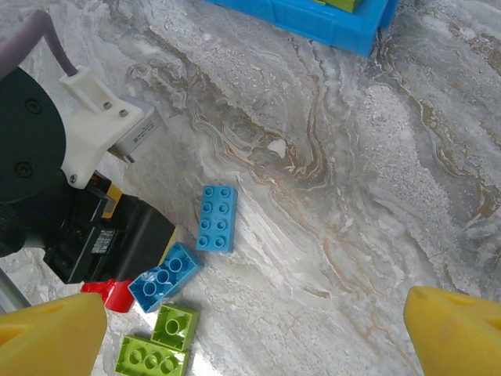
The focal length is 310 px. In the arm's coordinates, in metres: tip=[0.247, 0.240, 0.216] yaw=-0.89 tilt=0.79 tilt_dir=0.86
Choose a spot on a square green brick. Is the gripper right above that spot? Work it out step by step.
Square green brick: pixel (176, 321)
Where the gripper would land: (292, 296)
Gap right in the image ≈ -0.103 m
Gap up in the image ≈ -0.019 m
Image right, in the arm's axes = (cos(yaw), sin(yaw)) = (cos(-0.89), sin(-0.89)) = (0.629, -0.777)
Image up, in the arm's axes = (-sin(yaw), cos(yaw)) = (0.777, 0.629)
Move = gap right · image right + gap up · image up = -0.103 · (0.629, -0.777) + (-0.019) · (0.777, 0.629) = (-0.080, 0.068) m
New position = tip + move = (0.247, 0.240) + (-0.080, 0.068) = (0.167, 0.308) m
Distance to move = √((-0.080)² + 0.068²) = 0.105 m
Lined up (within 0.02 m)? 0.105 ≥ 0.02, so no
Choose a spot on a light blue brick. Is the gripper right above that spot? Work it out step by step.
Light blue brick: pixel (218, 207)
Where the gripper would land: (292, 296)
Gap right in the image ≈ -0.065 m
Gap up in the image ≈ 0.081 m
Image right, in the arm's axes = (cos(yaw), sin(yaw)) = (cos(-0.89), sin(-0.89)) = (0.629, -0.777)
Image up, in the arm's axes = (-sin(yaw), cos(yaw)) = (0.777, 0.629)
Move = gap right · image right + gap up · image up = -0.065 · (0.629, -0.777) + 0.081 · (0.777, 0.629) = (0.022, 0.101) m
New position = tip + move = (0.247, 0.240) + (0.022, 0.101) = (0.269, 0.341) m
Distance to move = √(0.022² + 0.101²) = 0.103 m
Lined up (within 0.02 m)? 0.103 ≥ 0.02, so no
